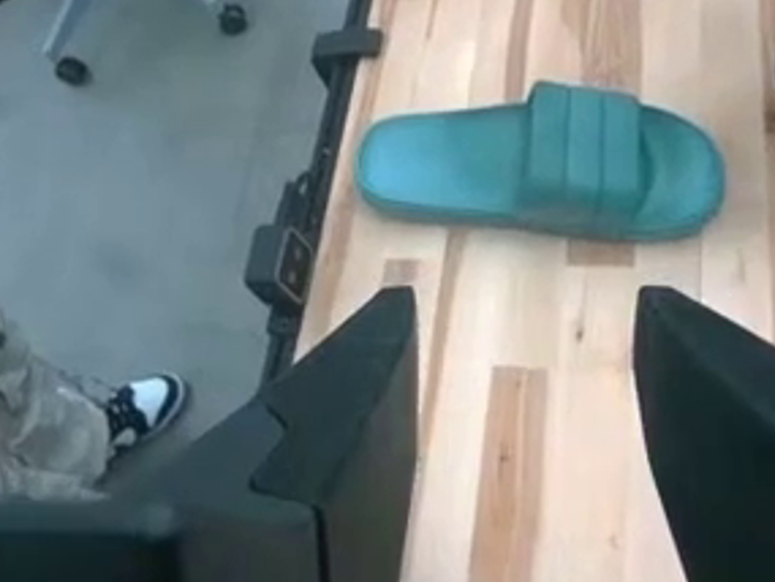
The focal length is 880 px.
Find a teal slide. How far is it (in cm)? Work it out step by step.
Location: (577, 164)
Opposite edges: (362, 139), (725, 175)
Size in pixels = sqrt((725 - 362)^2 + (175 - 139)^2) = 365 px
True size ≈ 26.0 cm
Distance from the camera = focal length * true size / size in pixels = 880 * 26.0 / 365 = 62.7 cm
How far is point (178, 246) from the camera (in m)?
1.762
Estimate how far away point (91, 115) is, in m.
1.993
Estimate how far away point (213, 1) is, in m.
1.993
